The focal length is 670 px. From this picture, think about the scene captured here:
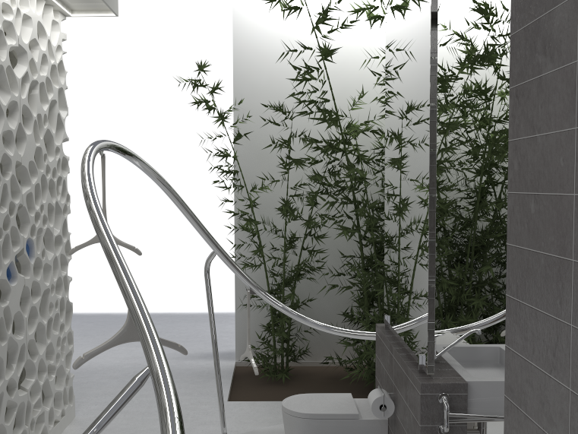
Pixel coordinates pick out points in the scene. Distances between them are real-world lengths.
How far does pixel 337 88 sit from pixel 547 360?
18.2ft

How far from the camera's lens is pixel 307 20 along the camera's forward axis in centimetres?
680

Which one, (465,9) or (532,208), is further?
(465,9)

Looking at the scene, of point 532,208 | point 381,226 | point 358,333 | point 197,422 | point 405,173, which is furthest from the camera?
point 381,226

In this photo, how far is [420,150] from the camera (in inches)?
117

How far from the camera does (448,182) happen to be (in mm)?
6325

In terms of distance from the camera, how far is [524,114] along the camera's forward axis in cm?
165

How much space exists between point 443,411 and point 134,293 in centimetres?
136

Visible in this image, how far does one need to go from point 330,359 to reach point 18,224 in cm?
324

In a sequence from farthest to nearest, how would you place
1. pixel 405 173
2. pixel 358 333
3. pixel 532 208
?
1. pixel 358 333
2. pixel 405 173
3. pixel 532 208

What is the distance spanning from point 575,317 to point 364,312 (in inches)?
200

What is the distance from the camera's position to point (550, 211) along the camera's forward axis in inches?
59.1

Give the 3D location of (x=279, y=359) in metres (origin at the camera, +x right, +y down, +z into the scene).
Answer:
(-0.10, 1.48, 6.95)

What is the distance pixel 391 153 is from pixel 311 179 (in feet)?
7.94

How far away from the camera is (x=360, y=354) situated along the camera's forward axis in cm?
606

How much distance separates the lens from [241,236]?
22.6 feet

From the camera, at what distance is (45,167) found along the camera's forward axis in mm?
4596

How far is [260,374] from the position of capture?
262 inches

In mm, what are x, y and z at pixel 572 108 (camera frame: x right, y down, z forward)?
(575, -220, 1393)

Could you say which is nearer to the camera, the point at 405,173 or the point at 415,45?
the point at 415,45

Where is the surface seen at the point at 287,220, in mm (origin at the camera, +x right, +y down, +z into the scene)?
(-17, 32, 6887)

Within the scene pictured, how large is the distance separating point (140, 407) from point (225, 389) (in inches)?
32.3
